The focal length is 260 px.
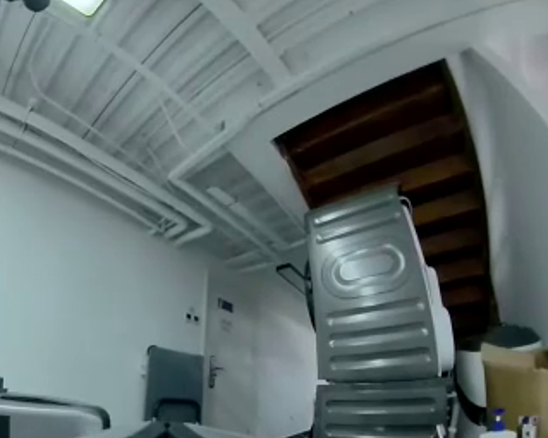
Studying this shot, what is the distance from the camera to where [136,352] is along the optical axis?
1659 mm

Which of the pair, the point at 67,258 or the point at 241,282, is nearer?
the point at 67,258

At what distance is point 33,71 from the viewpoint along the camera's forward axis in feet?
4.098

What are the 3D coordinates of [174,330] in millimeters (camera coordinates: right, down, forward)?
(-881, 1026, 2125)

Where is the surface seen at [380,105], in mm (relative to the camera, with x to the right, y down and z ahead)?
(748, -775, 1872)

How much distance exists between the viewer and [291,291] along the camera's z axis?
4.809 m

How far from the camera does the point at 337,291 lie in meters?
1.189

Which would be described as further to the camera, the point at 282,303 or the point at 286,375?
the point at 282,303

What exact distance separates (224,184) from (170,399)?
1.982m

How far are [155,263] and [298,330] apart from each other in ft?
10.497

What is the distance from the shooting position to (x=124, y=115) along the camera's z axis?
176.5 centimetres

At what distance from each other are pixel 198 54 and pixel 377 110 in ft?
3.935

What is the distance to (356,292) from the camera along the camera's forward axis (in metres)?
1.149

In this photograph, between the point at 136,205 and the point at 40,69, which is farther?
the point at 136,205

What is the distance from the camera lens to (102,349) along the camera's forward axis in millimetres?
1407

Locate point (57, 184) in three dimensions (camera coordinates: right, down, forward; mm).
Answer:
(-1679, -390, 1649)

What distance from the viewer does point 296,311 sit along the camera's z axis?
4.700m

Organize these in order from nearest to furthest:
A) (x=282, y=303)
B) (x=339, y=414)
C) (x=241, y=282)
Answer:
(x=339, y=414) → (x=241, y=282) → (x=282, y=303)

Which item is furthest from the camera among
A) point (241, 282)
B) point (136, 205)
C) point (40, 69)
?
point (241, 282)

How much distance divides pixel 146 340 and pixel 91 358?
535 mm

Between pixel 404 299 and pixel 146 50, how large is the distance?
75.44 inches

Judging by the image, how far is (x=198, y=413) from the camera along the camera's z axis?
5.721ft

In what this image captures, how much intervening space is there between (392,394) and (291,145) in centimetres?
173.7
